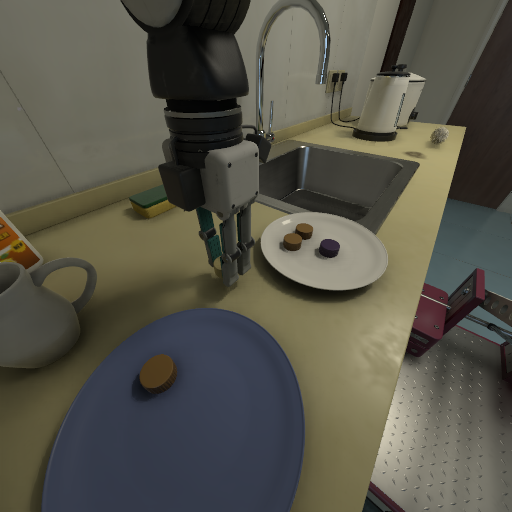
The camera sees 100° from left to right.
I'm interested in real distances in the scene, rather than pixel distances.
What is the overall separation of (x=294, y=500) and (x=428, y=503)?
31.72 inches

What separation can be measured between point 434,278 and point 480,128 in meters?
1.703

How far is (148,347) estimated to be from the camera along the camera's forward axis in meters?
0.229

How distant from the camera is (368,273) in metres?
0.306

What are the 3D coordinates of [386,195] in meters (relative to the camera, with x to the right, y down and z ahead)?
(0.318, -0.147, 0.516)

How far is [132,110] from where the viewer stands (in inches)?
18.18

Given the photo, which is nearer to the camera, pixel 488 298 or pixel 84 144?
pixel 84 144

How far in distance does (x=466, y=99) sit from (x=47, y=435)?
10.665 ft

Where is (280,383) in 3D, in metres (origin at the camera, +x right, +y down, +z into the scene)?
(0.023, 0.120, 0.200)

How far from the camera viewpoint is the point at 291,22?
0.705 m

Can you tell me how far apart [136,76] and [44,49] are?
144 millimetres

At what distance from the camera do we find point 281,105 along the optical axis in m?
0.836

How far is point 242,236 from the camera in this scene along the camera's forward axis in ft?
0.804

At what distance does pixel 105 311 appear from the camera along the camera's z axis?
277mm

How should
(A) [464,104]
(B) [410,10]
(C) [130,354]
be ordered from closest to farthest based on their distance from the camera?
(C) [130,354] → (B) [410,10] → (A) [464,104]

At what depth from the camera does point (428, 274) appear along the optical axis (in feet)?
5.128

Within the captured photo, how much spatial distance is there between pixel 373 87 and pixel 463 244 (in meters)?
1.741

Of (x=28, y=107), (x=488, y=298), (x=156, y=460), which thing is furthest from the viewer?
(x=488, y=298)

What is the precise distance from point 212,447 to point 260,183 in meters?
0.691

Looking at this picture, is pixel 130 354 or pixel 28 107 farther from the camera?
pixel 28 107

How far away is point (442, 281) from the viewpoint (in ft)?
4.958

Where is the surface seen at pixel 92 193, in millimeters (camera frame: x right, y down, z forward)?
(-352, -135, 457)

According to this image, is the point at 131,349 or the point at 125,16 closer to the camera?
the point at 131,349
